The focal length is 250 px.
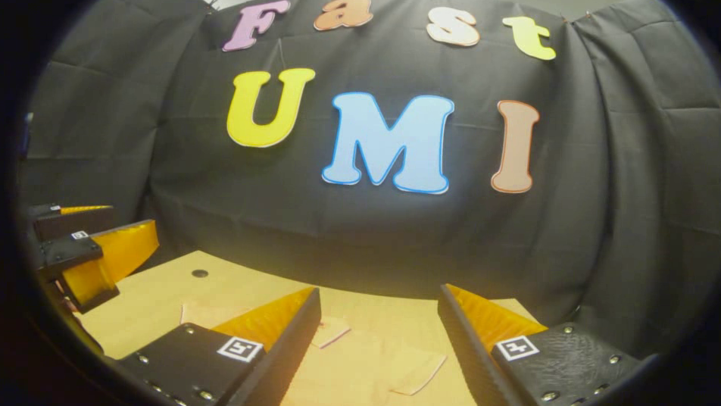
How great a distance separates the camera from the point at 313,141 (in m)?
0.663

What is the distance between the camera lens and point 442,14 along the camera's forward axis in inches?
22.32

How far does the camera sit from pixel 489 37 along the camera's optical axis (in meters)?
0.544

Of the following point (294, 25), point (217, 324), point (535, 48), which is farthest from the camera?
point (294, 25)

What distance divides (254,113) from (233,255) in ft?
1.753

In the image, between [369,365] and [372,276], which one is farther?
[372,276]

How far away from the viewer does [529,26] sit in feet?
1.616

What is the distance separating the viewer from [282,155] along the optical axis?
26.64 inches

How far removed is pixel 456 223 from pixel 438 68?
0.519 metres

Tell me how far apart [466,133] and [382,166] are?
25.6 cm

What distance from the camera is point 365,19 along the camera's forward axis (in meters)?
0.624

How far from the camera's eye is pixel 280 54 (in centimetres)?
67.2

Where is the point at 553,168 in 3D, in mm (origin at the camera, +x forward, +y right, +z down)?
(552, 576, -106)

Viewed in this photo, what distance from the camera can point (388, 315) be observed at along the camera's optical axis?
1.757ft

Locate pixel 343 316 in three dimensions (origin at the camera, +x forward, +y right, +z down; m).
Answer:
(0.518, -0.045, 0.307)

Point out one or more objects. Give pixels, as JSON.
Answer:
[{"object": "wooden table", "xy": [145, 300]}]

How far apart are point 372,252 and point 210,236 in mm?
557

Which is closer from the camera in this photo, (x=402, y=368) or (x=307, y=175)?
(x=402, y=368)
